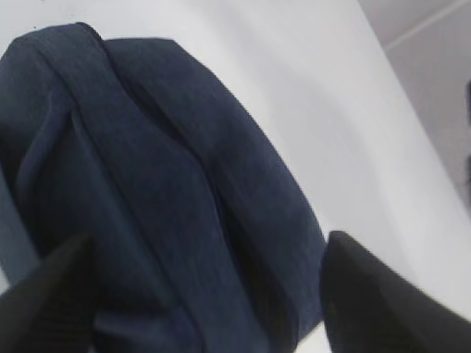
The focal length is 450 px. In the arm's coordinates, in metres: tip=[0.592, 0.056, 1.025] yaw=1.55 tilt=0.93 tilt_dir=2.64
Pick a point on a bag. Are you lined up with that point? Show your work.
Bag: pixel (114, 141)
Spot straight below the gripper: (11, 318)
Offset right in the picture ~ -0.009 m (measured parallel to the ground, though from here the point appears right of the landing spot)
Offset up in the picture ~ 0.057 m
Picture right, in the arm's axes = (cos(yaw), sin(yaw)) = (cos(1.55), sin(1.55)) = (0.021, 1.000)
Picture up, in the arm's axes = (-sin(yaw), cos(yaw)) = (-1.000, 0.021)
Move = offset right * picture right + offset up * picture up = -0.009 * (0.021, 1.000) + 0.057 * (-1.000, 0.021) = (-0.057, -0.008) m
Target = tip + move = (0.592, 0.056) + (-0.057, -0.008) = (0.535, 0.048) m
Distance to move = sqrt((-0.057)**2 + (-0.008)**2) = 0.058 m
Lined up (within 0.02 m)? 0.058 >= 0.02, so no
